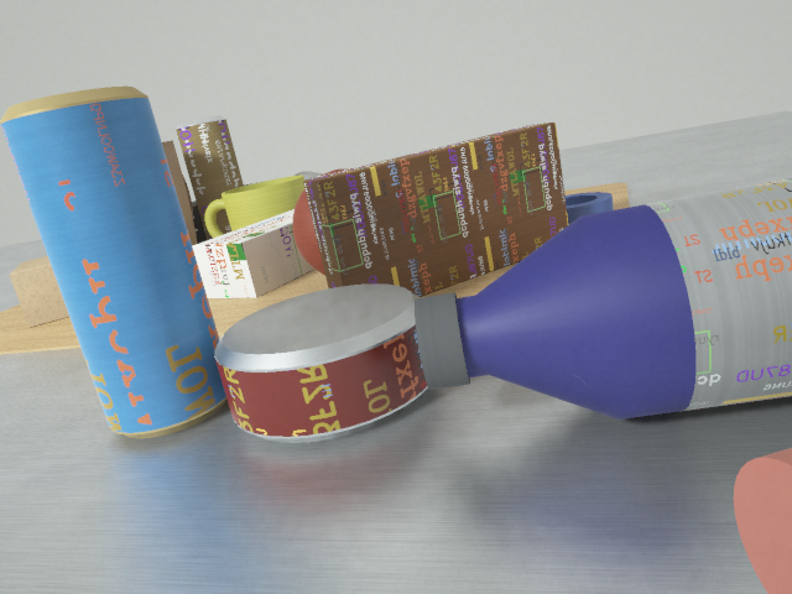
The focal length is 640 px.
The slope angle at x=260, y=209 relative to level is 89°.
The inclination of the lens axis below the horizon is 16°.
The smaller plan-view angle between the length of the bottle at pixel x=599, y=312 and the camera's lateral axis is 5°.
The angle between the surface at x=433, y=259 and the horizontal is 90°.
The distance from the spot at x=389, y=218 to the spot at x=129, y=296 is 152 mm.
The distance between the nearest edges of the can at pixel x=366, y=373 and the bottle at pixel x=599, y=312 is 10 mm.
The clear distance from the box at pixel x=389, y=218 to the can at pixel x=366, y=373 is 45 mm.
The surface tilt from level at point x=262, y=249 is 90°.
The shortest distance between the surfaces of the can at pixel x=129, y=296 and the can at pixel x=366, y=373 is 6 mm.
